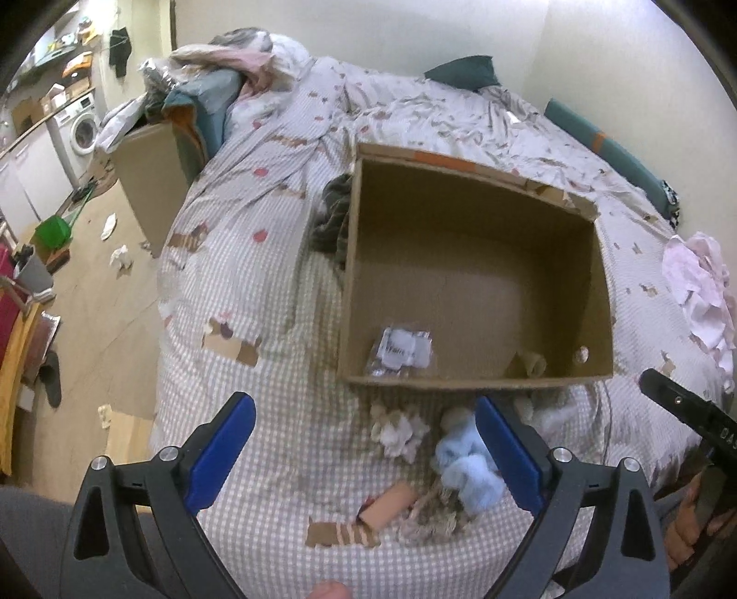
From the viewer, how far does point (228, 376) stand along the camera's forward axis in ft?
0.825

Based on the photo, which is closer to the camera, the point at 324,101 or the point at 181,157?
the point at 181,157

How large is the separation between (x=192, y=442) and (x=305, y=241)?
322 mm

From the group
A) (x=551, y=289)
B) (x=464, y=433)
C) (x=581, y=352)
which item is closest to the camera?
(x=464, y=433)

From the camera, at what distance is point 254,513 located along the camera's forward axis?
184mm

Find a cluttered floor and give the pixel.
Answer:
(88,277)

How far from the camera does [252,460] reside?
0.214 metres

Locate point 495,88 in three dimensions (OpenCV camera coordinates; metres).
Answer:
(0.747, -1.290, 1.116)

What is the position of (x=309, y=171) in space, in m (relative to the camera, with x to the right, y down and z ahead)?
(-0.103, -0.262, 0.469)

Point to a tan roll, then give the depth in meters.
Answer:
[389, 505], 0.204 meters

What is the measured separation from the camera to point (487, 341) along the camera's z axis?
0.302 meters

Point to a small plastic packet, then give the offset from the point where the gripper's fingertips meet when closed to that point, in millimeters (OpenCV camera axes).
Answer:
(401, 348), offset (37, 1, 153)

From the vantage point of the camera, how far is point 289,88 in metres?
0.471

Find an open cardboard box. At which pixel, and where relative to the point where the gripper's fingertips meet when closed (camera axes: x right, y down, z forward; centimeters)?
[479, 383], offset (8.8, 1.9, 7.0)

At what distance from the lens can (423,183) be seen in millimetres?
246

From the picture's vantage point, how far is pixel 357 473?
21.9 centimetres

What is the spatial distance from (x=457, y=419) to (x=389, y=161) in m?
0.235

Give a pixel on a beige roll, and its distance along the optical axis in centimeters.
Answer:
[530,364], 28.0 centimeters

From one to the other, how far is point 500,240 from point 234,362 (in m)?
0.347

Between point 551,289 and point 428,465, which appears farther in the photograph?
point 551,289

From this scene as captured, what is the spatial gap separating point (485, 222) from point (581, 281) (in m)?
0.144

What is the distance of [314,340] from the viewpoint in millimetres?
286
